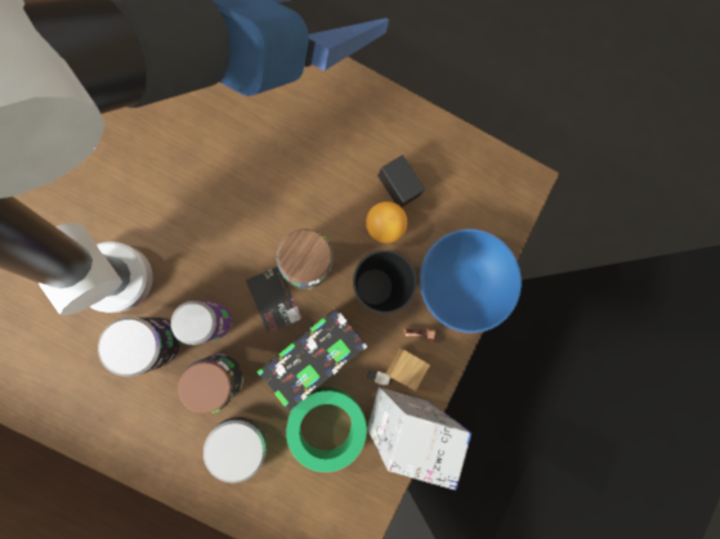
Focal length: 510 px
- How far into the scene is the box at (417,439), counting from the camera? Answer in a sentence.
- In camera coordinates, the box at (417,439) has a depth of 54.8 centimeters.
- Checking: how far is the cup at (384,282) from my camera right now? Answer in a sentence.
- From the look of it, the cup at (384,282) is 77.1 centimeters from the camera.
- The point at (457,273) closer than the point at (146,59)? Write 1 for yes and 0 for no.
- 0
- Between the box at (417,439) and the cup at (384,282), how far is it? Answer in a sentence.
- The distance of the cup at (384,282) from the box at (417,439) is about 27.9 centimeters.
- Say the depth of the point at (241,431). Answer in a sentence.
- Looking through the camera, the point at (241,431) is about 70.1 centimeters away.
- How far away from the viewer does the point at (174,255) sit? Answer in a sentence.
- The z-distance from the camera to the point at (174,255) is 74.9 centimeters.
